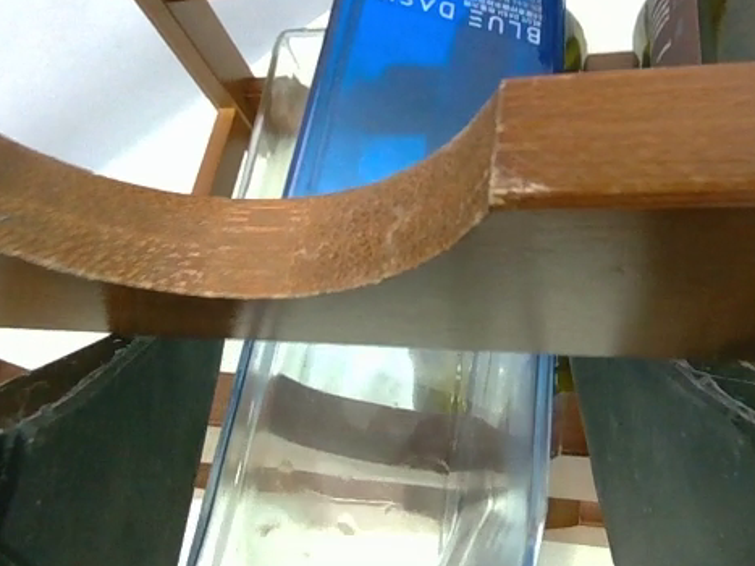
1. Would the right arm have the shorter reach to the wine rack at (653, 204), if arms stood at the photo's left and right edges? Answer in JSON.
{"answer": "yes"}
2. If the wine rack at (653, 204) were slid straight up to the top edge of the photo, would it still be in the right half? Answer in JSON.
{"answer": "yes"}
